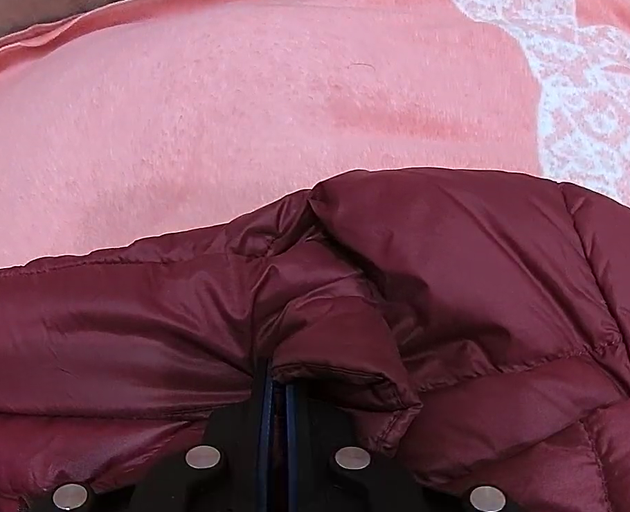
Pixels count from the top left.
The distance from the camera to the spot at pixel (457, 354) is 0.10 meters.
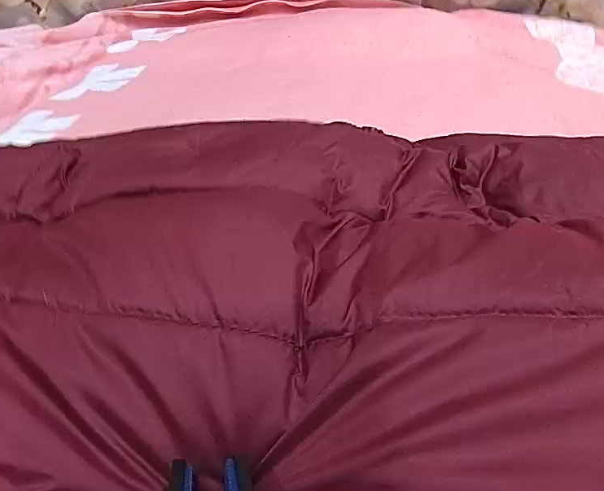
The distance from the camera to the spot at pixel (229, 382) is 0.12 meters.
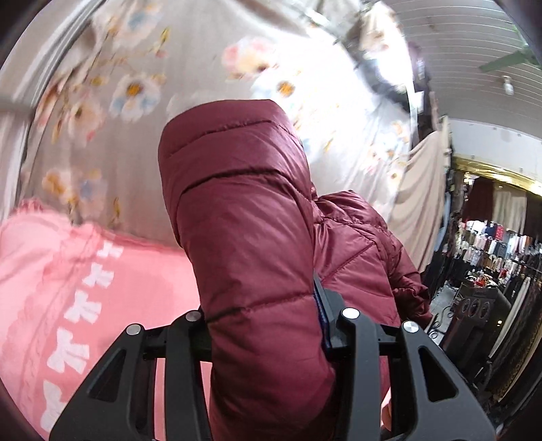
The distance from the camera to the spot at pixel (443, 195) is 1.07 meters.
